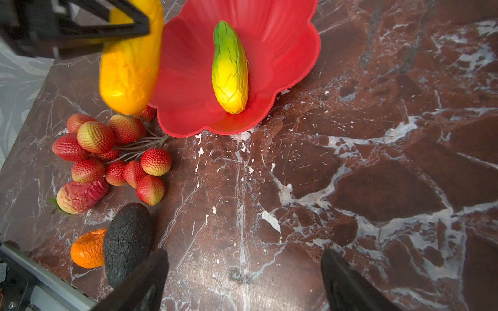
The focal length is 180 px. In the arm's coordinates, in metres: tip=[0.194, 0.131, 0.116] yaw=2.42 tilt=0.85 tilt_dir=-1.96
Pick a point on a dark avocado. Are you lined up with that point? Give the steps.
Dark avocado: pixel (128, 235)
Where the gripper would land if lowered straight down: (276, 237)
Offset right in the image ≈ -0.169 m
Offset up in the image ≈ 0.001 m
Image right, in the arm's axes = (cos(yaw), sin(yaw)) = (cos(2.42), sin(2.42)) = (-0.751, 0.661)
Image up, in the arm's axes = (-sin(yaw), cos(yaw)) = (-0.661, -0.751)
Move = offset right × image right + offset up × image up = -0.169 × (-0.751, 0.661) + 0.001 × (-0.661, -0.751) = (0.126, -0.112) m
Target = tip + move = (0.194, 0.131) + (0.126, -0.112) = (0.320, 0.019) m
Distance to move = √(0.126² + (-0.112)²) = 0.169 m
Lined up (within 0.02 m)? 0.169 ≥ 0.02, so no
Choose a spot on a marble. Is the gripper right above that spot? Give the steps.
Marble: pixel (364, 172)
Where the gripper would land if lowered straight down: (276, 237)
Offset right in the image ≈ 0.095 m
Offset up in the image ≈ 0.061 m
Image right, in the arm's axes = (cos(yaw), sin(yaw)) = (cos(2.42), sin(2.42)) = (-0.751, 0.661)
Image up, in the arm's axes = (-sin(yaw), cos(yaw)) = (-0.661, -0.751)
Move = offset right × image right + offset up × image up = 0.095 × (-0.751, 0.661) + 0.061 × (-0.661, -0.751) = (-0.112, 0.017) m
Target = tip + move = (0.194, 0.131) + (-0.112, 0.017) = (0.082, 0.148) m
Distance to move = √((-0.112)² + 0.017²) = 0.113 m
Lined up (within 0.02 m)? 0.113 ≥ 0.02, so no
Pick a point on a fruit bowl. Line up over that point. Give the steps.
Fruit bowl: pixel (277, 33)
Where the gripper would land if lowered straight down: (276, 237)
Offset right in the image ≈ 0.022 m
Offset up in the image ≈ 0.258 m
Image right, in the arm's axes = (cos(yaw), sin(yaw)) = (cos(2.42), sin(2.42)) = (-0.751, 0.661)
Image up, in the arm's axes = (-sin(yaw), cos(yaw)) = (-0.661, -0.751)
Move = offset right × image right + offset up × image up = 0.022 × (-0.751, 0.661) + 0.258 × (-0.661, -0.751) = (-0.187, -0.179) m
Target = tip + move = (0.194, 0.131) + (-0.187, -0.179) = (0.007, -0.048) m
Distance to move = √((-0.187)² + (-0.179)²) = 0.259 m
Lined up before moving (within 0.02 m)? 0.259 ≥ 0.02, so no
